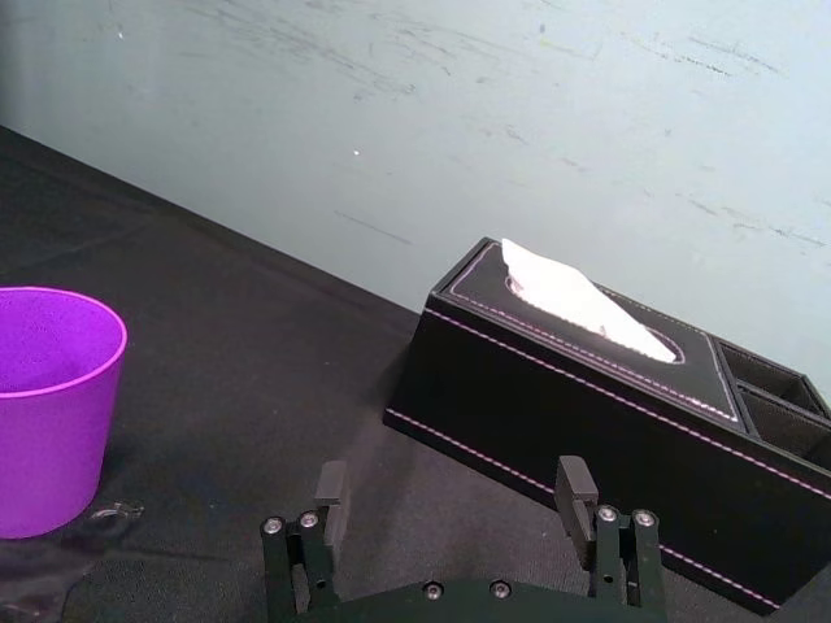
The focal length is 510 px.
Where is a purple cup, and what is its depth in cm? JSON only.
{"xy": [47, 415], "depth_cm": 16.6}
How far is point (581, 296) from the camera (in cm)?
30.0
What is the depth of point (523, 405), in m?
0.28
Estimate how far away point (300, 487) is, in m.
0.26
